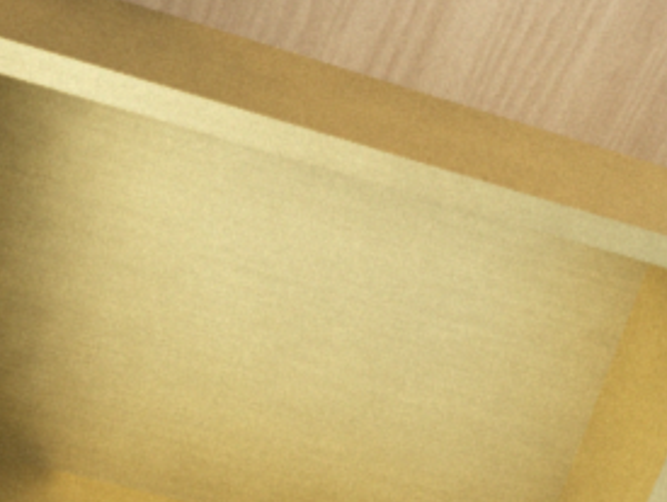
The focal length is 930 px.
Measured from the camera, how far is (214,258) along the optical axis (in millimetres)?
235

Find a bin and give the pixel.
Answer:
(217,352)

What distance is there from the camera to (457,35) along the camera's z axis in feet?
0.697

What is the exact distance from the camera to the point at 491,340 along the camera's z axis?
0.753 ft

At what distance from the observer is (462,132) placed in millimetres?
187

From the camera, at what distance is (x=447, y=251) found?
224 millimetres
